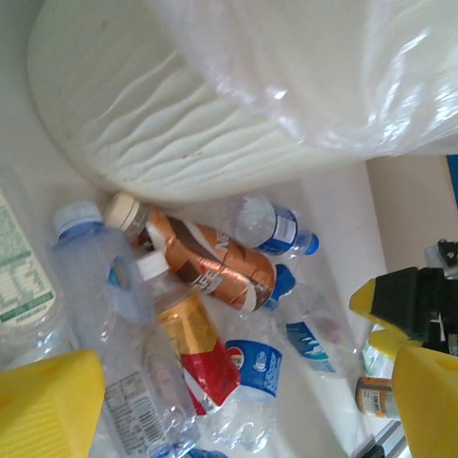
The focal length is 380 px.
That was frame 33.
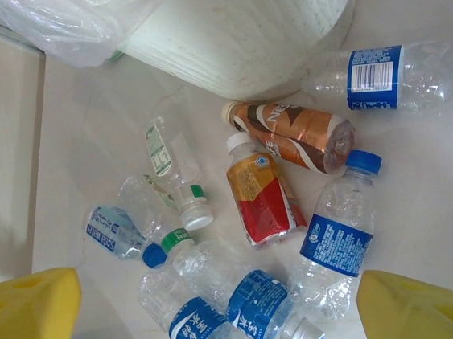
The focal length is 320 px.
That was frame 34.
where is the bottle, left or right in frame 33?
left
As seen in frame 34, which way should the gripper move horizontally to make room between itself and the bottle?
left
